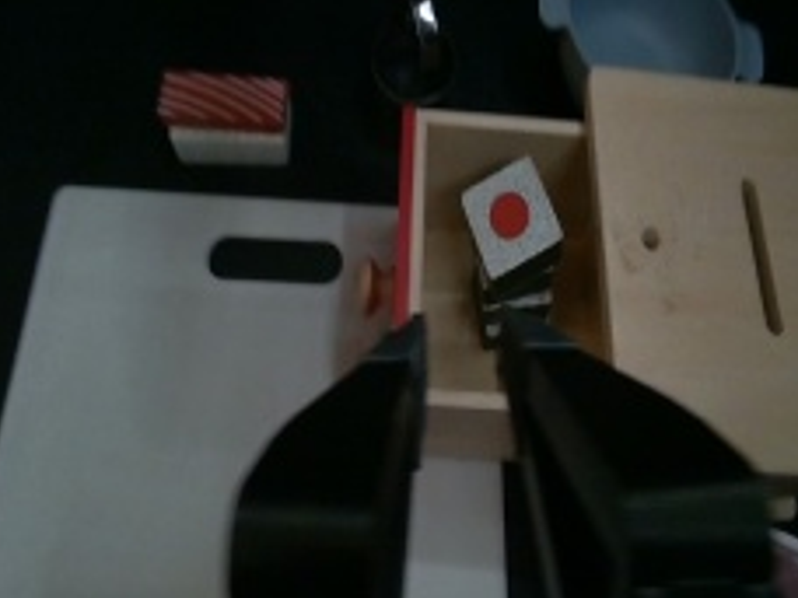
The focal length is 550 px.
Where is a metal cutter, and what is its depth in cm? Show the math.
Location: (418, 50)
Edges: (371, 72), (445, 40)
Size in pixels = √((445 − 371)² + (72 − 40)²) = 81 px
True size ≈ 5.3 cm
Distance = focal length × true size / size in pixels = 550 × 5.3 / 81 = 36.0 cm
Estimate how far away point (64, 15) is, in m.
0.329
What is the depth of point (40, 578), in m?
0.257
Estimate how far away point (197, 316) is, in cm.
30.0
